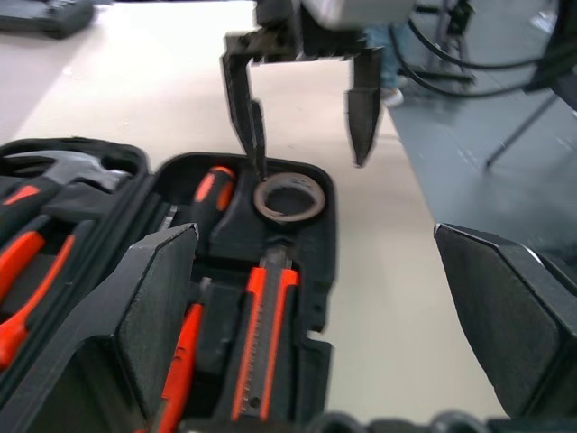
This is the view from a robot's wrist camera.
### Say whether the utility knife seen at column 262, row 334 is located less than 4 inches from the camera that shot this. True or false?
False

### Tell me the distance between the camera and point column 286, row 218. (in inches) A rough figure will do.
10 inches

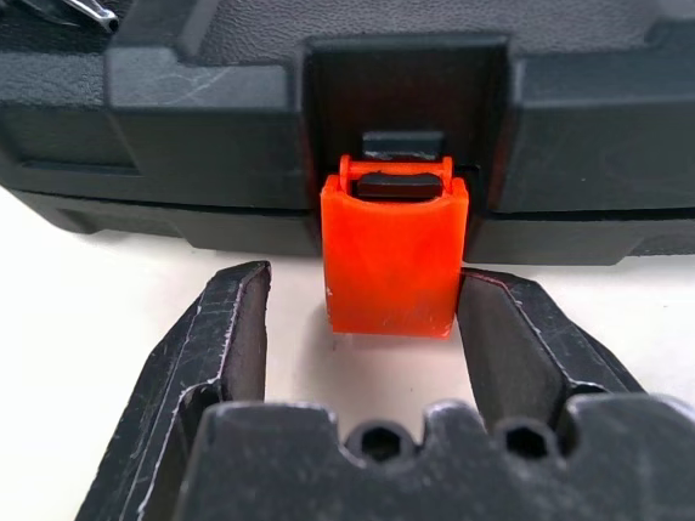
### Say whether the latch seen at column 390, row 258 is located less than 5.4 inches from the camera that shot this. True or false?
True

### Tell me the distance between the camera and point column 131, row 96. (in inches) A rough figure will do.
3 inches

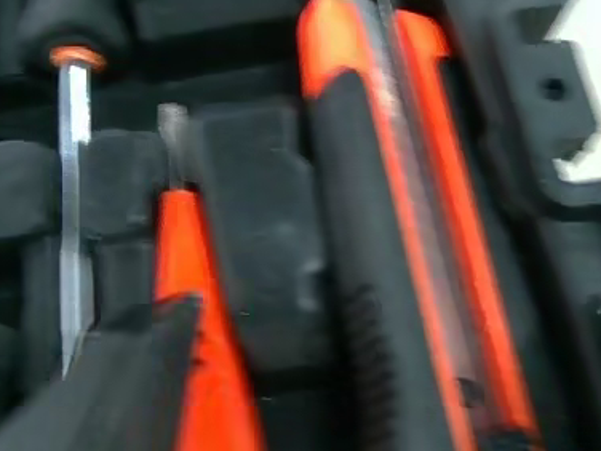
### Say whether point column 192, row 319 is located less than 1.7 inches from the camera that shot this. True or false?
False

### Tell me the distance between the camera and the orange-black utility knife seen at column 403, row 325. (in inches) A rough figure will do.
4 inches

